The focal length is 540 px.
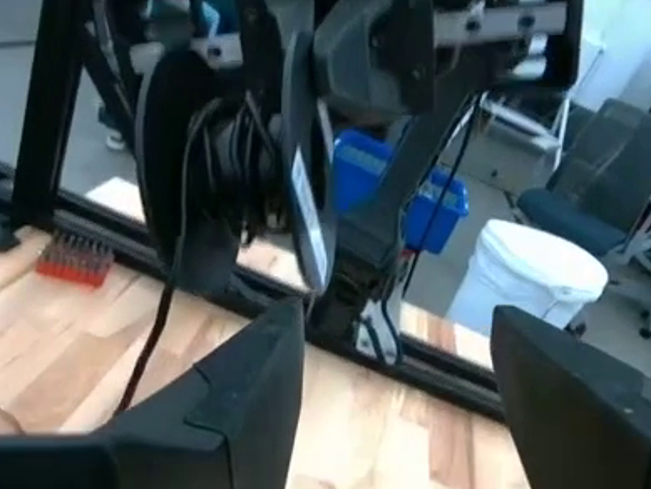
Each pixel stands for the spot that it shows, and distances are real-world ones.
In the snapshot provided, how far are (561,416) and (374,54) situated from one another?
0.463 ft

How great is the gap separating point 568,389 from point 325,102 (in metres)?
0.10

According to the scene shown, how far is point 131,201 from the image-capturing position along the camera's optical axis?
0.73 m

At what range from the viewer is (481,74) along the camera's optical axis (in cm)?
21.6

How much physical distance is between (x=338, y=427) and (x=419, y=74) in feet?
1.34

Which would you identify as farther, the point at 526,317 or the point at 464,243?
the point at 464,243

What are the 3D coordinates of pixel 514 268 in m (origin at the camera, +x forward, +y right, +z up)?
(1.618, 0.575, -0.074)

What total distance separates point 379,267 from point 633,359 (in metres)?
2.69

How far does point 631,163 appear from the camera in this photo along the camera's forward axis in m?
2.56

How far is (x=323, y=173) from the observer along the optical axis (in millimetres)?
141

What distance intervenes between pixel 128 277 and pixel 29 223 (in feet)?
0.41

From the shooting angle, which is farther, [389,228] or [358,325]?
[358,325]

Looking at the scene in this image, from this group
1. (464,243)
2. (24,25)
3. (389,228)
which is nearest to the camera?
(389,228)

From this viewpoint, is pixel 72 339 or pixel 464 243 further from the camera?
pixel 464 243

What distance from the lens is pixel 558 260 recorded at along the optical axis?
66.72 inches

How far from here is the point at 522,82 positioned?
0.694ft

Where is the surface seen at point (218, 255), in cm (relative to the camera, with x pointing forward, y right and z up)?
(14.1, -2.7, -0.3)

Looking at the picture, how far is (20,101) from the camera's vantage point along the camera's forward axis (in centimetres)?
255.6

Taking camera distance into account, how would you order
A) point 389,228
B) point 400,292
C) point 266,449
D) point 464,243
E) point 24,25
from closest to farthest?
1. point 266,449
2. point 389,228
3. point 400,292
4. point 464,243
5. point 24,25

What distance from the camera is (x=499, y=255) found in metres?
1.65

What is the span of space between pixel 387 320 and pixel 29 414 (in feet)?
1.19

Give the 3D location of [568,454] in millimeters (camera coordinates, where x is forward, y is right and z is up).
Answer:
(75, 34, -30)

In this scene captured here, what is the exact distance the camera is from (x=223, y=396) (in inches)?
2.64
